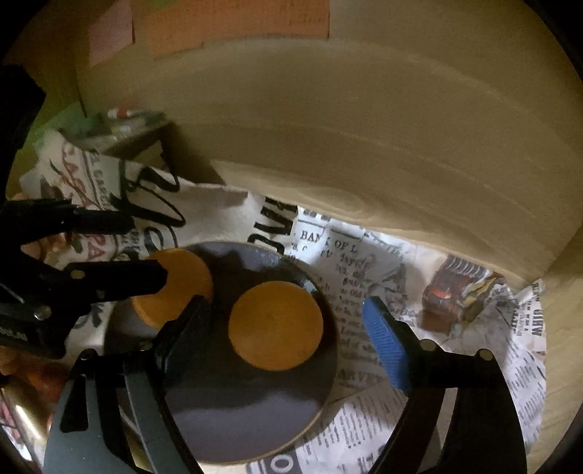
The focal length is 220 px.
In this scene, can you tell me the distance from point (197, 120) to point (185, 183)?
0.287ft

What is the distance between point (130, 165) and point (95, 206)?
0.083m

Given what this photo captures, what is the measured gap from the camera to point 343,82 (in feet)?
0.445

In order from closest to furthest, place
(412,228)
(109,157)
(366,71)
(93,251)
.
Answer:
(366,71)
(109,157)
(412,228)
(93,251)

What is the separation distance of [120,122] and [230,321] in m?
0.278

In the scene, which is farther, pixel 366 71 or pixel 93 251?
pixel 93 251

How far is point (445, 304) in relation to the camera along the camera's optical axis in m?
0.191

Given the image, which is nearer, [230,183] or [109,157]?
[109,157]

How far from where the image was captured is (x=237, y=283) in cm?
19.4

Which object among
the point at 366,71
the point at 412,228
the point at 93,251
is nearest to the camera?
the point at 366,71

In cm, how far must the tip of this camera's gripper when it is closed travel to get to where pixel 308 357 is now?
4.3

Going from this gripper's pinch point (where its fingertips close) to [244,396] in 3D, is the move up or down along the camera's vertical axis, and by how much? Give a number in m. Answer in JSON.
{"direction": "down", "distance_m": 0.075}

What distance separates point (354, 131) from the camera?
0.161m

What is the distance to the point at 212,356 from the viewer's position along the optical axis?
0.501 feet

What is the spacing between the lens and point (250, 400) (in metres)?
0.131

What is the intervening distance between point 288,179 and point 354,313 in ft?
0.475

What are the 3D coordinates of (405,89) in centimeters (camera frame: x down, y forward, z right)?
(-11.0, 11.8, 8.7)

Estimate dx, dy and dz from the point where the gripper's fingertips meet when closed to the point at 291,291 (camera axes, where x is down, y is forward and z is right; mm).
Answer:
(-4, 14, 3)

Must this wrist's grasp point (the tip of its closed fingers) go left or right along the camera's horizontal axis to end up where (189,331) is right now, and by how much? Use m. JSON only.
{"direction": "left", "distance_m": 0.042}

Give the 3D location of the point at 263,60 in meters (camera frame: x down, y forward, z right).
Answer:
(-0.150, 0.142, -0.018)

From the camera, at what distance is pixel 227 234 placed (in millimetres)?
230

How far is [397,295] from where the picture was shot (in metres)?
0.203

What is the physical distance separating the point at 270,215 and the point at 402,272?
0.151 metres

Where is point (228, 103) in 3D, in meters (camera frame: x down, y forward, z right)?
(-0.133, 0.183, -0.055)

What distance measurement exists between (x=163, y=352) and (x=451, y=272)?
258 millimetres

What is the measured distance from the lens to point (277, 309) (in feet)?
0.439

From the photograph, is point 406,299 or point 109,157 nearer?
point 109,157
